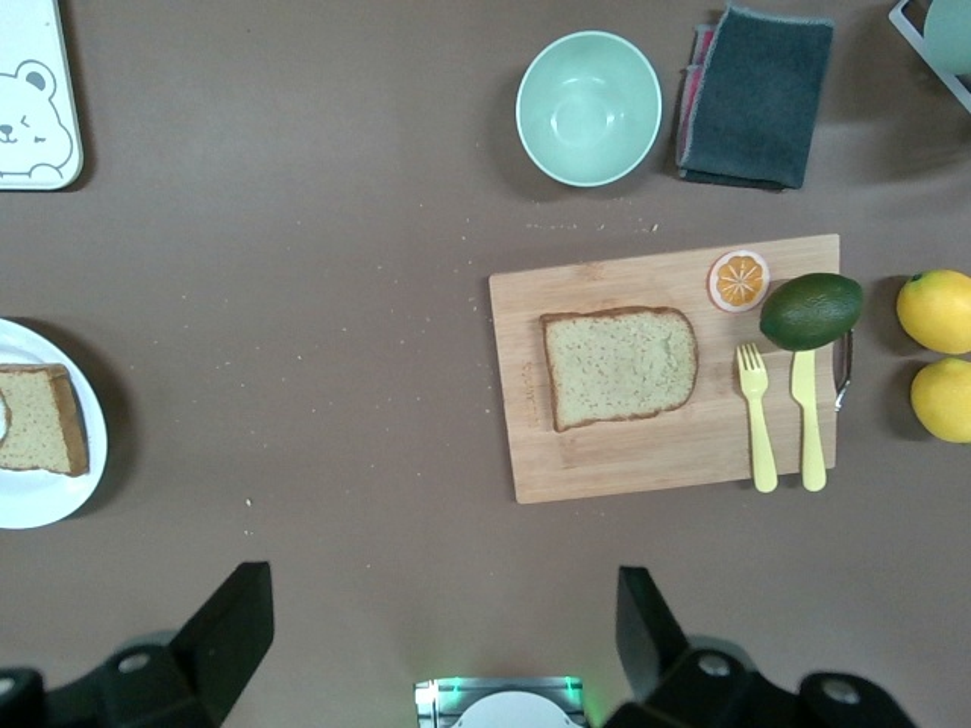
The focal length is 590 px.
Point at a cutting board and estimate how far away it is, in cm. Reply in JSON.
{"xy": [695, 443], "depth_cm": 59.1}
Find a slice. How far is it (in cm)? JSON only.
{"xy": [618, 363], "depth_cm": 55.5}
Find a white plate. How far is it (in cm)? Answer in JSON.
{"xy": [38, 496], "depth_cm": 60.6}
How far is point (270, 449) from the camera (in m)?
0.62
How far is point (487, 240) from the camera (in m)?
0.56
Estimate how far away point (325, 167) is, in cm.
54.6
